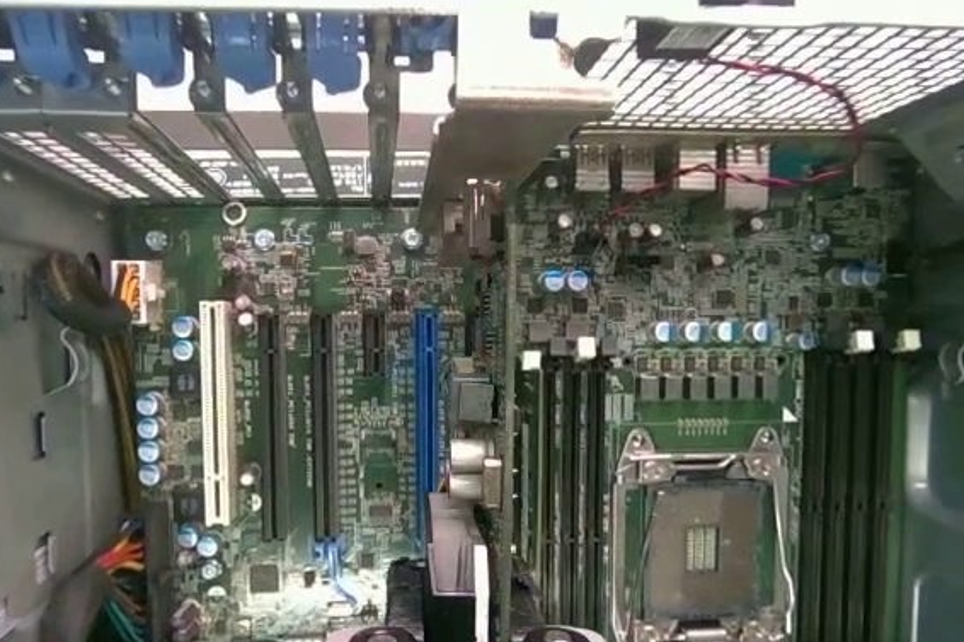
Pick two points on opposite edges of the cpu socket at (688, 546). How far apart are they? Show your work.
Actual size ≈ 7.5 cm
Edge pixels: (612, 546), (784, 546)
Apparent size = 784 - 612 = 172 px
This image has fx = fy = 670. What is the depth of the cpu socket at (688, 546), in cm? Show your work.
Distance from the camera = focal length × actual size / apparent size = 670 × 7.5 / 172 = 29.2 cm
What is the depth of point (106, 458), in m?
0.251
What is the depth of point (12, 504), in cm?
19.1
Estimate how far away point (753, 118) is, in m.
0.223
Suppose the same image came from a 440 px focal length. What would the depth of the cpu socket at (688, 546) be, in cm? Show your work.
Distance from the camera = focal length × actual size / apparent size = 440 × 7.5 / 172 = 19.2 cm
